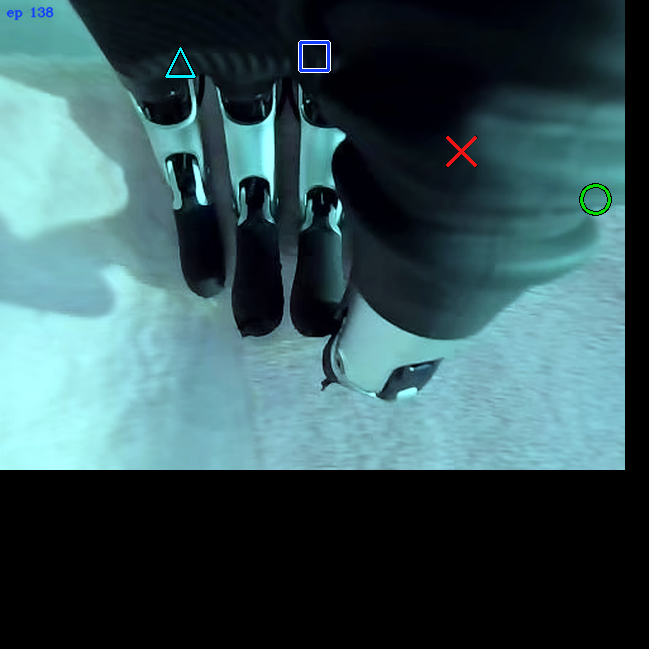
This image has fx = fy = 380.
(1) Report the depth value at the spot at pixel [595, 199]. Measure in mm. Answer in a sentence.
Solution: It's 62 millimeters away.
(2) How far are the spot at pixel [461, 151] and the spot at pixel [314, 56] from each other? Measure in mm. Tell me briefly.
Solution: Roughly 32 millimeters in a straight line.
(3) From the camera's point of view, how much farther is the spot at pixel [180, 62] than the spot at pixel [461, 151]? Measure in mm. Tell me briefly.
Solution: Something like 25 millimeters.
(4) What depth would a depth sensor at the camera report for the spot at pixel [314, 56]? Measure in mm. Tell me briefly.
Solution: Around 70 millimeters.
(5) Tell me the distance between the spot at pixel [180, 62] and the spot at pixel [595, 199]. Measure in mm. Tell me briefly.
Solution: Estimated: 83 millimeters.
